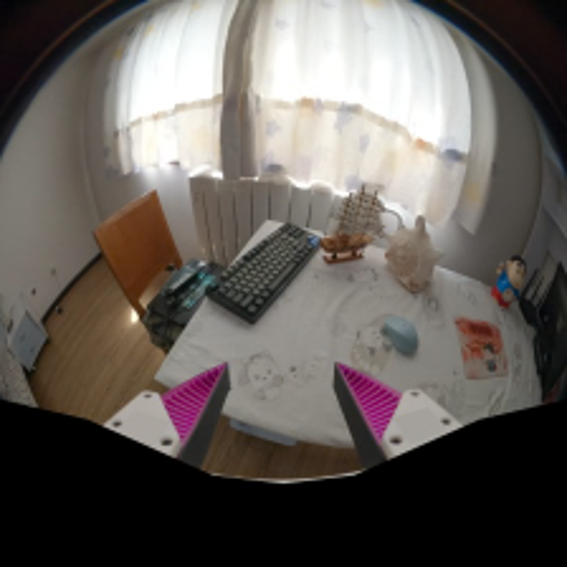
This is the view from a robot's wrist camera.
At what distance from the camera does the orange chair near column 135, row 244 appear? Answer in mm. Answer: 685 mm.
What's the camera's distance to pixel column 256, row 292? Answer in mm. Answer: 462 mm.
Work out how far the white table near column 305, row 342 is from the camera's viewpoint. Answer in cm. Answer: 42.1 cm.
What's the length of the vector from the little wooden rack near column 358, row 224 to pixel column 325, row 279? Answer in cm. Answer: 17.1 cm.
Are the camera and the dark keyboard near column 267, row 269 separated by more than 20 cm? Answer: Yes.
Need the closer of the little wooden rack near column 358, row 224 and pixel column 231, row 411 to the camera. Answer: Pixel column 231, row 411.
